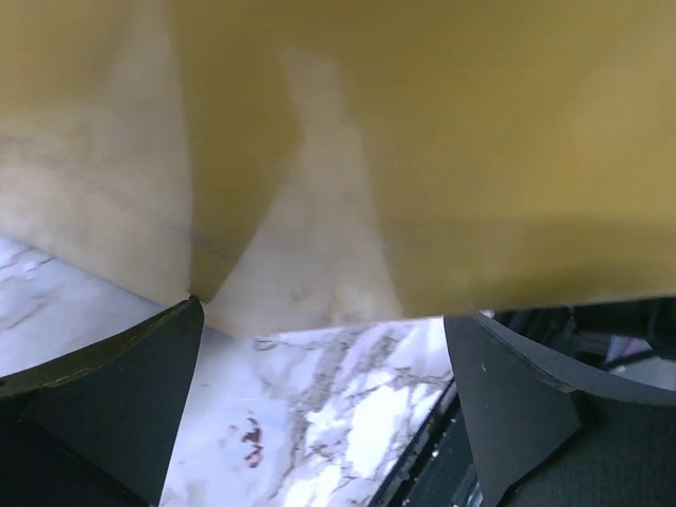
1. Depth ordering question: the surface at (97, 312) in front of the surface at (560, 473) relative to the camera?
Nope.
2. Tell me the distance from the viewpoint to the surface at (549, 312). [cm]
The photo places the surface at (549, 312) at a depth of 35.0 cm.
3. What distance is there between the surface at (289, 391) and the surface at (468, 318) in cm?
The distance from the surface at (289, 391) to the surface at (468, 318) is 12.3 cm.
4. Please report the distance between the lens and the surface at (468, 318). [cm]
The distance from the camera to the surface at (468, 318) is 12.6 cm.
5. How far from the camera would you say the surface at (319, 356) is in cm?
Measured from the camera, the surface at (319, 356) is 22.7 cm away.
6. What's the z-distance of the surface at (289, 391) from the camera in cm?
The photo places the surface at (289, 391) at a depth of 21.7 cm.
